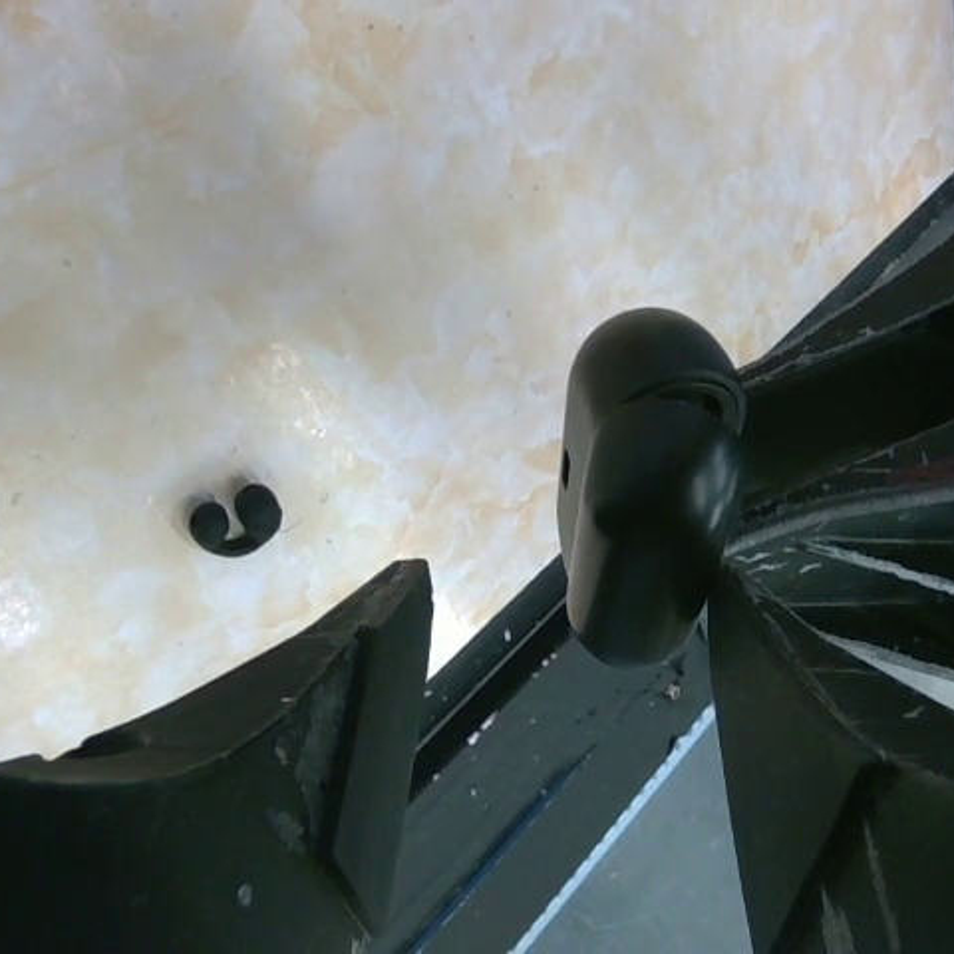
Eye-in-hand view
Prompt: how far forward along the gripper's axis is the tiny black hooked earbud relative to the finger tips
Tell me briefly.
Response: 8 cm along the approach axis.

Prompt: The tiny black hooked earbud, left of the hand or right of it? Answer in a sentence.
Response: I'd say left.

